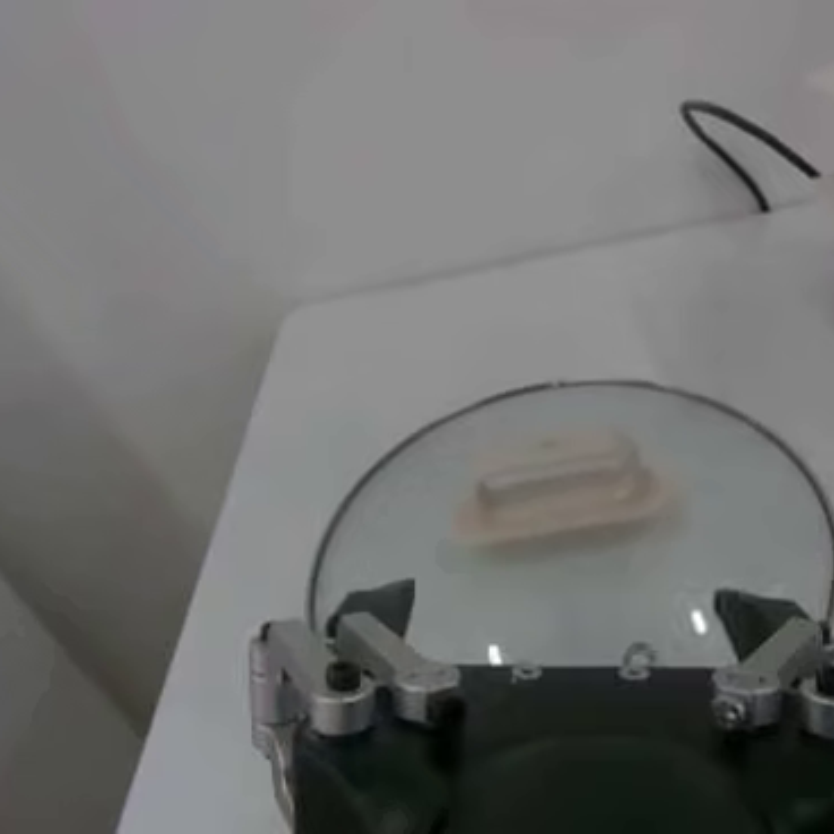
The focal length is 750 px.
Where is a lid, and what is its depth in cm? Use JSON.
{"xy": [592, 501], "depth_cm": 38.1}
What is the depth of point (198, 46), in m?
0.557
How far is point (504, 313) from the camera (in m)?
0.615
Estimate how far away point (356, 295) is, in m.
0.683
